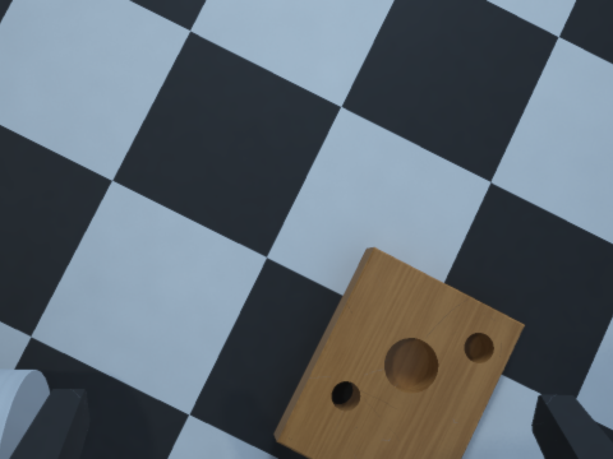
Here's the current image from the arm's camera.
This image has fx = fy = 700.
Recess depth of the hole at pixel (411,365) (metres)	0.01 m
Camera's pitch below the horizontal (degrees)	81 degrees
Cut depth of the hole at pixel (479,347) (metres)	0.01 m
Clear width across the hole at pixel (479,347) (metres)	0.01 m
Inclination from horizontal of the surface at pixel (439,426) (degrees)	0 degrees
